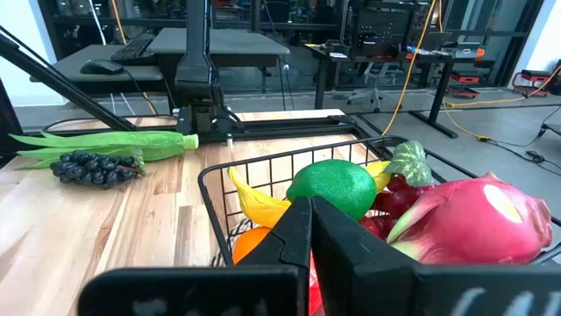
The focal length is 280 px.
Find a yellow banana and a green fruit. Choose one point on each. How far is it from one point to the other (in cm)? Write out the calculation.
Yellow banana: at (382, 183), depth: about 31.9 cm
Green fruit: at (336, 180), depth: about 25.1 cm
Offset across the image: about 6.5 cm
Depth offset = 31.9 - 25.1 = 6.8 cm
Straight-line distance = sqrt(offset across the image^2 + depth offset^2) = sqrt(6.5^2 + 6.8^2) = 9.4 cm
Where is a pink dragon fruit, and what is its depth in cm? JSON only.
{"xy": [474, 222], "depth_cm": 21.7}
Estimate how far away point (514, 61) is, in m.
3.926
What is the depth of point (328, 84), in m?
3.537
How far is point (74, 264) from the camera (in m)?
0.333
